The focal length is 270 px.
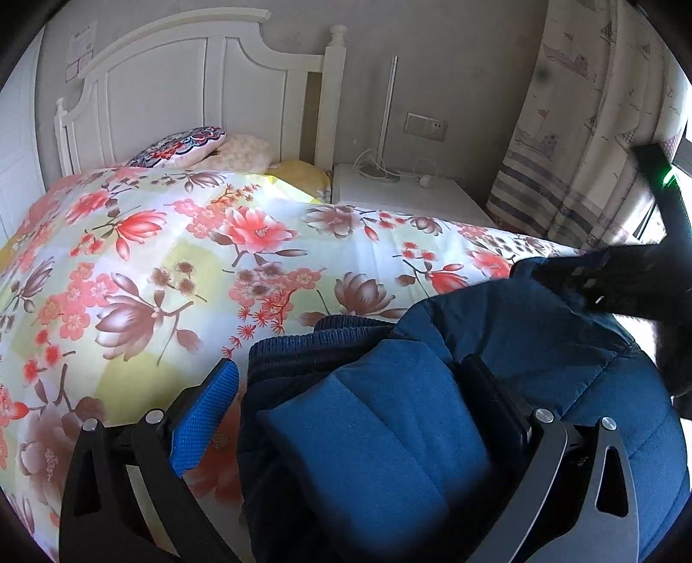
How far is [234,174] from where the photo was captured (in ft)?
1.01

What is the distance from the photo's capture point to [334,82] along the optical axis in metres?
0.71

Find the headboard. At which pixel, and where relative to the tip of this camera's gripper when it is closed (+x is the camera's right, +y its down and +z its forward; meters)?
[182,95], offset (-0.627, -0.758, 0.535)

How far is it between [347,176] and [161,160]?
0.59 m

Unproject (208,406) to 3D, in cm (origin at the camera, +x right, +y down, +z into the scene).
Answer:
(-5.1, 4.4, 8.1)

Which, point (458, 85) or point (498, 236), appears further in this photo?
point (458, 85)

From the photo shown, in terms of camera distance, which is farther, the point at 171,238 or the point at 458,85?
the point at 458,85

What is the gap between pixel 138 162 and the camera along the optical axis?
53.8cm

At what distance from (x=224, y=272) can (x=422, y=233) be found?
23.7cm

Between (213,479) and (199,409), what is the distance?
76mm

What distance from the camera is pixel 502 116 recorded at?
79.7 centimetres

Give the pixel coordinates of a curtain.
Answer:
(588, 129)

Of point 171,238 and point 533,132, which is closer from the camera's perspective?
point 171,238

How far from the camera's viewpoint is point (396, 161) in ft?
3.13

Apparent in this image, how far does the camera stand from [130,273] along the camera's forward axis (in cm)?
15.6

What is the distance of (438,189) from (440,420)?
93.5cm

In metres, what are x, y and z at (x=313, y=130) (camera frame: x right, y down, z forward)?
(-0.123, -0.561, 0.839)

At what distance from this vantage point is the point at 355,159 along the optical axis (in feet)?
3.07

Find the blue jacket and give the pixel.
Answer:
[510,347]

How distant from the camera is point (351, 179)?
2.705ft

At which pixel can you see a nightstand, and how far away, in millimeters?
(414,195), 790 millimeters
